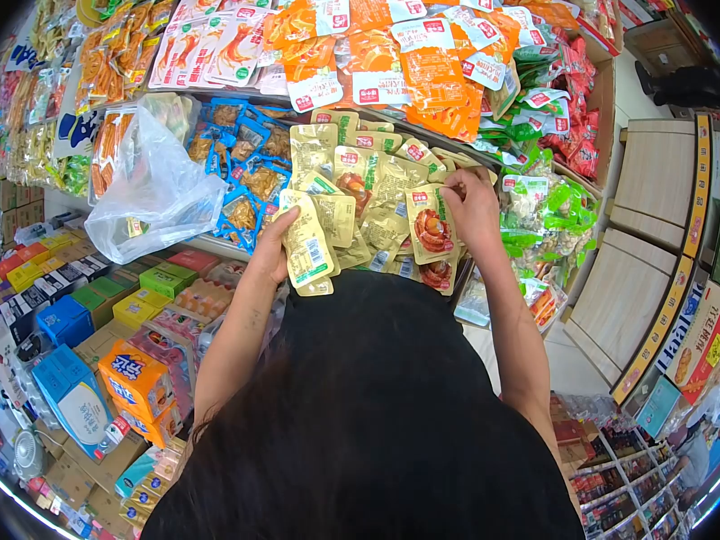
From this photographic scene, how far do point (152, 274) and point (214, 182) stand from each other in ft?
3.60

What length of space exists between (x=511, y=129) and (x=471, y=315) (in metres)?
0.33

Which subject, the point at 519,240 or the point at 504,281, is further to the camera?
the point at 519,240

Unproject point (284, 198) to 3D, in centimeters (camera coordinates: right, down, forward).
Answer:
(-11.2, -10.7, 39.5)

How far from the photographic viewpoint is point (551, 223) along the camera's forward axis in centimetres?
37.3

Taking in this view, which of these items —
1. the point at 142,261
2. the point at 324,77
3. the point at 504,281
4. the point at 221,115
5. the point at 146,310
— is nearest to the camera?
the point at 324,77

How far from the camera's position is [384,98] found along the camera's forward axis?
0.27 m

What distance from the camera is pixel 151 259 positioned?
1.18 meters

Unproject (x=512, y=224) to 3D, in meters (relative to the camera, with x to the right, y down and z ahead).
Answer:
(0.251, -0.077, 0.404)

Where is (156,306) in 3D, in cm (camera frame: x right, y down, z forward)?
(-83.9, 14.5, 90.8)

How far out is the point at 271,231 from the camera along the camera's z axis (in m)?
0.38

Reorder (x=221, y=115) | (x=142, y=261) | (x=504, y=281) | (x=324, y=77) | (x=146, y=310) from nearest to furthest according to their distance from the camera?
(x=324, y=77)
(x=504, y=281)
(x=221, y=115)
(x=146, y=310)
(x=142, y=261)

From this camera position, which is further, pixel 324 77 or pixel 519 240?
pixel 519 240

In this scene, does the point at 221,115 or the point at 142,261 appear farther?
the point at 142,261

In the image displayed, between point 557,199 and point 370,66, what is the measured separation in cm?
34.6

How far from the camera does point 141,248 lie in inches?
13.56

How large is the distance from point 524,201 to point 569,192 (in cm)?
9.3

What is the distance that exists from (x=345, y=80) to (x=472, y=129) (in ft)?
0.54

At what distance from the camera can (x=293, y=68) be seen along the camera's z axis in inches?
10.68

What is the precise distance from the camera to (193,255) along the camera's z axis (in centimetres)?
133.7

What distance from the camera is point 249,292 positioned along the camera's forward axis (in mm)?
371

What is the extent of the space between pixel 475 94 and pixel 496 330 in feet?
1.01

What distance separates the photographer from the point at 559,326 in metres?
1.34
